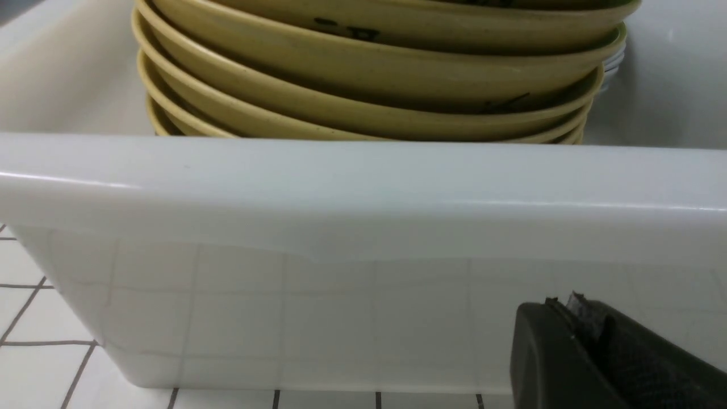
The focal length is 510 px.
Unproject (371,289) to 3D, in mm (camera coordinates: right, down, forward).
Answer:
(2, 27, 176)

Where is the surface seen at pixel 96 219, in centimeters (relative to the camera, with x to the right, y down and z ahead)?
(-6.7, 0.2, 12.8)

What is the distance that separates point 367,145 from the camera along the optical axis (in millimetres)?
139

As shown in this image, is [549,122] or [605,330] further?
[549,122]

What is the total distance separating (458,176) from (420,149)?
15mm

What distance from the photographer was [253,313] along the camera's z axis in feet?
0.626

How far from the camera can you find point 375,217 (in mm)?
122

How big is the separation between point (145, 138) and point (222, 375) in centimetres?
13.2

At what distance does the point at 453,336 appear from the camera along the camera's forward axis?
7.72 inches

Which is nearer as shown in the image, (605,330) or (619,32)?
(605,330)

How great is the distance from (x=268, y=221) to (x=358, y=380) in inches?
5.14

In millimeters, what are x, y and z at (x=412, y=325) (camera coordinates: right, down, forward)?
(17, 43, 192)

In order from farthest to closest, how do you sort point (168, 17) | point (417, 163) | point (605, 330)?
point (168, 17) > point (417, 163) > point (605, 330)

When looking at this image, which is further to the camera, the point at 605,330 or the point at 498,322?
the point at 498,322

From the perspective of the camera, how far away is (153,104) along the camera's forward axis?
0.667 feet

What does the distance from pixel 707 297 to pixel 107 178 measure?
7.26 inches

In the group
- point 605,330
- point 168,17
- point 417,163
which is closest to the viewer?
point 605,330

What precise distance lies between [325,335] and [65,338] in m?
0.157

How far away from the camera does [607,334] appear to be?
0.324 ft

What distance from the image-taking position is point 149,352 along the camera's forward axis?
21.7cm

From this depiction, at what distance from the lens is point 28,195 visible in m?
0.125

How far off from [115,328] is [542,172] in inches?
6.71

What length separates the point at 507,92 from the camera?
0.570ft
